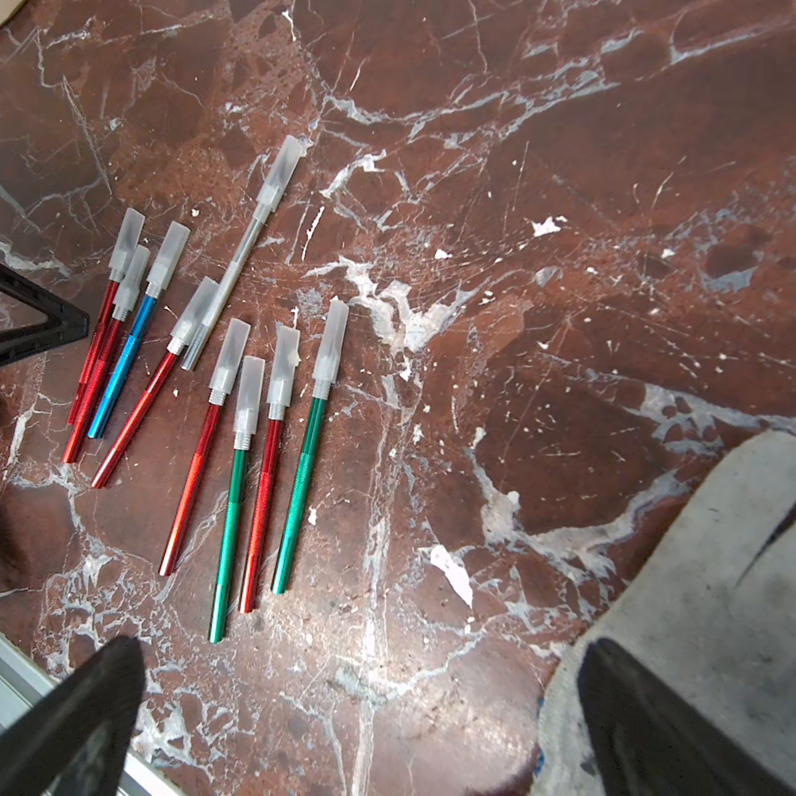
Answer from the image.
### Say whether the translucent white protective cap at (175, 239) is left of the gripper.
yes

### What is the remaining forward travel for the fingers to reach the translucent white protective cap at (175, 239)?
The gripper's remaining advance to be level with the translucent white protective cap at (175, 239) is 23.7 centimeters.

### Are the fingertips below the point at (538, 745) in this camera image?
No.

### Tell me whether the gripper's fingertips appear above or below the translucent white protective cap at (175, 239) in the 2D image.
The gripper's fingertips appear below the translucent white protective cap at (175, 239) in the 2D image.

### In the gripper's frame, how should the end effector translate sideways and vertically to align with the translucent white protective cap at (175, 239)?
The alignment correction needed for the translucent white protective cap at (175, 239) in the gripper's own frame is 11.9 centimeters to the left and 4.6 centimeters up.

